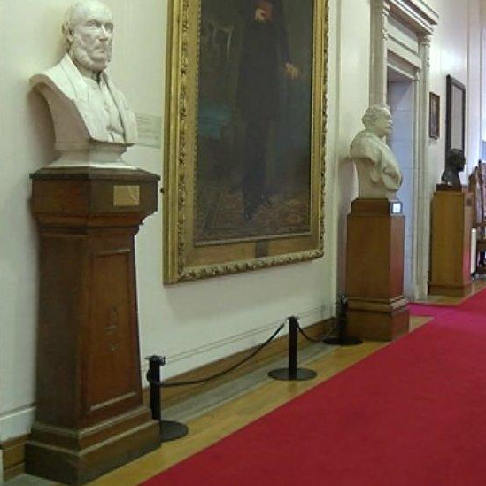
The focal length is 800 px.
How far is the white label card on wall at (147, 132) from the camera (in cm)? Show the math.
Edge pixels: (149, 114), (149, 147)
Physical span ≈ 17.4 cm
Span in pixels = 147 - 114 = 33 px
Depth = focal length * physical span / span in pixels = 800 * 17.4 / 33 = 421.8 cm
